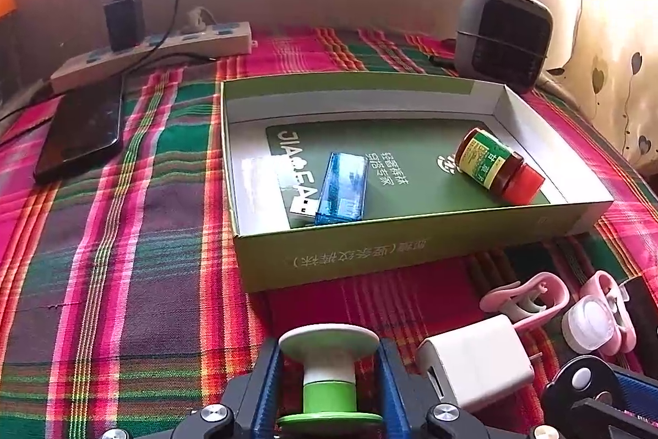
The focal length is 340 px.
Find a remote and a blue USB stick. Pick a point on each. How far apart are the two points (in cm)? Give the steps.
Remote: pixel (581, 380), depth ~ 10.8 cm
Blue USB stick: pixel (340, 187), depth ~ 16.5 cm
Offset in the image plane ~ 13.4 cm
Depth offset = 16.5 - 10.8 = 5.7 cm
Distance = sqrt(offset in the image plane**2 + depth offset**2) = sqrt(13.4**2 + 5.7**2) = 14.6 cm
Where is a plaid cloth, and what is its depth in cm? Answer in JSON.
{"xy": [105, 272], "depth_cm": 14.3}
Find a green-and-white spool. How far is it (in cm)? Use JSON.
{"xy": [329, 372], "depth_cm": 10.2}
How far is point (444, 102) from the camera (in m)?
0.249
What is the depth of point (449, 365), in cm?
11.0
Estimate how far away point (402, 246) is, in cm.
14.2
